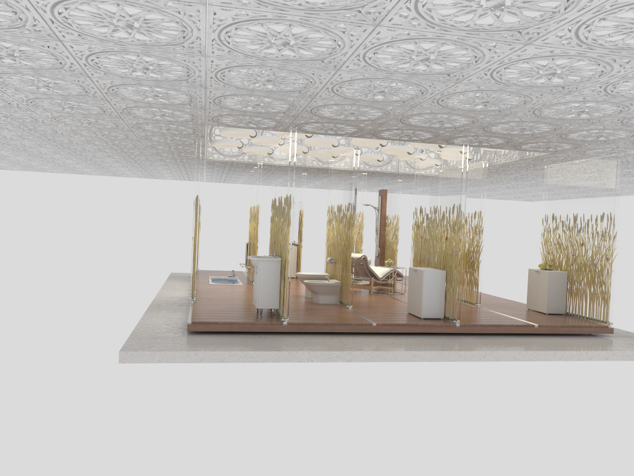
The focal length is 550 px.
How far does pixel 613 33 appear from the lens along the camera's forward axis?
4.02m

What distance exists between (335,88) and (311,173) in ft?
30.8

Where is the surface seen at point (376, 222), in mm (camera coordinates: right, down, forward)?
(1610, -430, 14954)

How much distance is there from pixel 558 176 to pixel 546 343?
3.46 meters

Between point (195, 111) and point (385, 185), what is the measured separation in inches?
328

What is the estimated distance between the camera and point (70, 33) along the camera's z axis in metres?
4.57

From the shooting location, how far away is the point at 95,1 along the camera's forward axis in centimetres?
385

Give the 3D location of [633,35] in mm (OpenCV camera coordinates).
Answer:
(2312, -1480, 4009)

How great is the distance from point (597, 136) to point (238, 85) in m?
5.29

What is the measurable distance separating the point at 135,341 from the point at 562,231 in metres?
7.18

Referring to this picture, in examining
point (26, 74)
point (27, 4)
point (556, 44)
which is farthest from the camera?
point (26, 74)

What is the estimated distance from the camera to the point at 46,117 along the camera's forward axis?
27.8 feet

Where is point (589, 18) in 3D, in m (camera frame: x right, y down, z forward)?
(1.86, -1.50, 3.75)

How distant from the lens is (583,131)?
7.63 metres

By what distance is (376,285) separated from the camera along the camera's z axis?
1166cm

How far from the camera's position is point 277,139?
11275 millimetres

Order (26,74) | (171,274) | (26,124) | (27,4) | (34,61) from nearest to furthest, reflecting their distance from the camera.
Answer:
1. (27,4)
2. (34,61)
3. (26,74)
4. (26,124)
5. (171,274)

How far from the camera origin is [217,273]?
1419cm

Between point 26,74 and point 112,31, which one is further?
point 26,74

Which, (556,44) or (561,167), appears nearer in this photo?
(556,44)

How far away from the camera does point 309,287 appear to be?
932 cm

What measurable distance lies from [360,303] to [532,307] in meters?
3.04
